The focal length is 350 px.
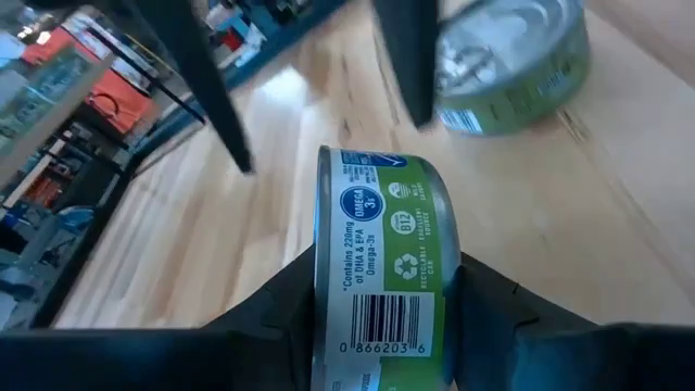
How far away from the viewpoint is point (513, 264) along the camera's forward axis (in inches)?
5.60

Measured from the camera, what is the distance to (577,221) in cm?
13.7

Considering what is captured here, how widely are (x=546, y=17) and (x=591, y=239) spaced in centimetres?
10.6

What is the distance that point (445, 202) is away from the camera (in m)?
0.09

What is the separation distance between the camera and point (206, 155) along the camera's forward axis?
44.3cm

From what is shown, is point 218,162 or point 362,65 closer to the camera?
point 362,65

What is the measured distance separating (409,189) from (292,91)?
33.7 centimetres

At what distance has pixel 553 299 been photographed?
126mm

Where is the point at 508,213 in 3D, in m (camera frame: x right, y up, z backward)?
(0.071, -0.007, -0.156)

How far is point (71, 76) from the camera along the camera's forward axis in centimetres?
39.3

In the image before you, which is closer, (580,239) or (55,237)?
(580,239)

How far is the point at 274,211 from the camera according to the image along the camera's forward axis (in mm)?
274

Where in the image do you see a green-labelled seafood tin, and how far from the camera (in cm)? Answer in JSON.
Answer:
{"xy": [382, 250], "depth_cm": 7.7}

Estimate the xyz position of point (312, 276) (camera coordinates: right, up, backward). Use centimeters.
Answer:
(-0.9, -1.8, -8.0)

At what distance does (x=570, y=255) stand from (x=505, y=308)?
0.09m

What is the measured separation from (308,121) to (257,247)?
0.430 ft

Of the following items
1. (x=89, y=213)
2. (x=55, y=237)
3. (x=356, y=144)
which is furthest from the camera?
(x=55, y=237)

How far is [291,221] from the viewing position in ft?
0.83
